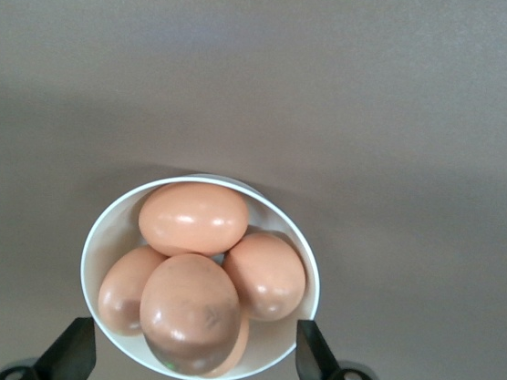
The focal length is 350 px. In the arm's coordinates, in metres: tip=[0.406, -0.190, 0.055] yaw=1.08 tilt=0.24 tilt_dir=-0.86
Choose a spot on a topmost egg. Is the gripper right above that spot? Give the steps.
Topmost egg: at (190, 311)
Spot straight below the gripper: (198, 327)
Error right in the image ≈ -0.001 m
Error up in the image ≈ 0.017 m
Image right, in the arm's axes = (cos(yaw), sin(yaw)) = (cos(1.08), sin(1.08)) = (0.471, 0.882)
Image up, in the arm's axes = (-sin(yaw), cos(yaw)) = (-0.882, 0.471)
Move = error right × image right + error up × image up = -0.001 × (0.471, 0.882) + 0.017 × (-0.882, 0.471) = (-0.015, 0.007) m
Target = tip + move = (0.406, -0.190) + (-0.015, 0.007) = (0.391, -0.183) m
Distance to move = √((-0.015)² + 0.007²) = 0.017 m
Lined up (within 0.02 m)? 0.017 < 0.02, so yes
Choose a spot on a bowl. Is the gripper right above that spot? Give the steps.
Bowl: at (101, 252)
Spot straight below the gripper: (198, 327)
Error right in the image ≈ -0.054 m
Error up in the image ≈ 0.023 m
Image right, in the arm's axes = (cos(yaw), sin(yaw)) = (cos(1.08), sin(1.08)) = (0.471, 0.882)
Image up, in the arm's axes = (-sin(yaw), cos(yaw)) = (-0.882, 0.471)
Move = error right × image right + error up × image up = -0.054 × (0.471, 0.882) + 0.023 × (-0.882, 0.471) = (-0.046, -0.037) m
Target = tip + move = (0.406, -0.190) + (-0.046, -0.037) = (0.360, -0.227) m
Distance to move = √((-0.046)² + (-0.037)²) = 0.059 m
Lined up (within 0.02 m)? 0.059 ≥ 0.02, so no
